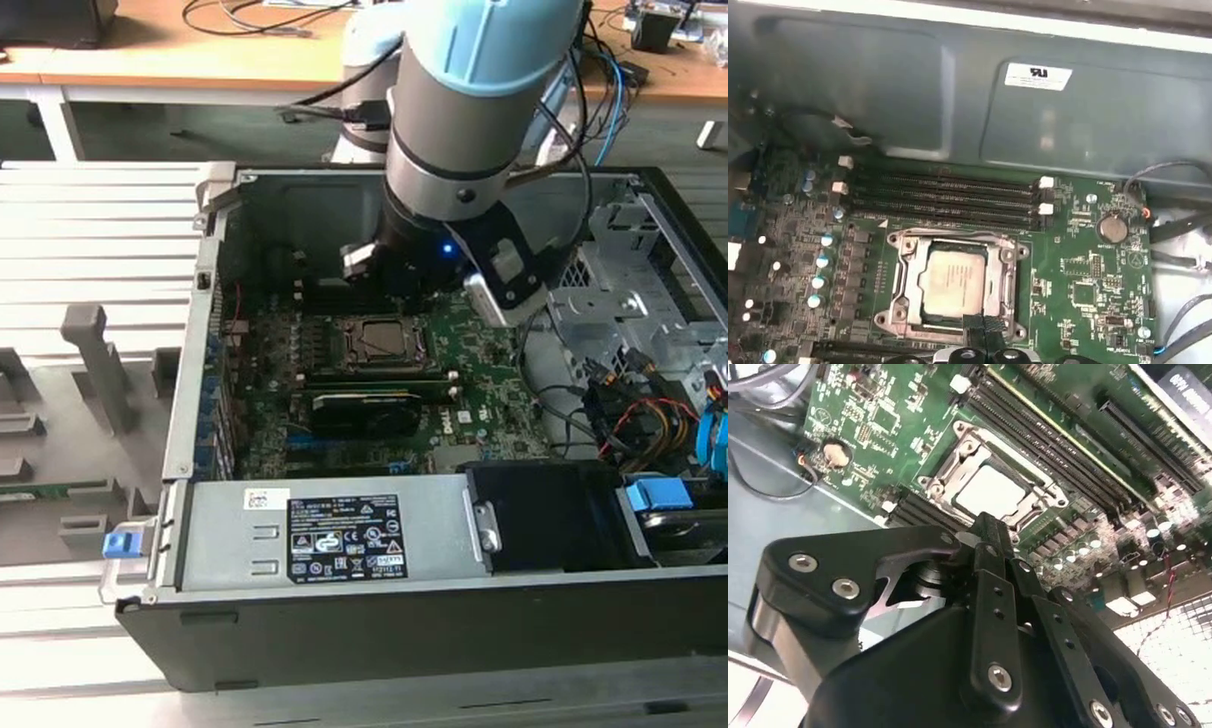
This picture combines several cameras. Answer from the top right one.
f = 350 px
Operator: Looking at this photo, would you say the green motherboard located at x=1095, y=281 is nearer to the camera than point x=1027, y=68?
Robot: No
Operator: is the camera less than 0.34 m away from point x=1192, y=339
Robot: Yes
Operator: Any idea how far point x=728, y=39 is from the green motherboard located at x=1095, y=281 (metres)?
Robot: 0.262 m
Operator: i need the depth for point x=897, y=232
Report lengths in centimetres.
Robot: 25.4 cm
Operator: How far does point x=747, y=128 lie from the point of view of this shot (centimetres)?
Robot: 21.2 cm
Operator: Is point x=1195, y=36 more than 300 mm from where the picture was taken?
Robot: No
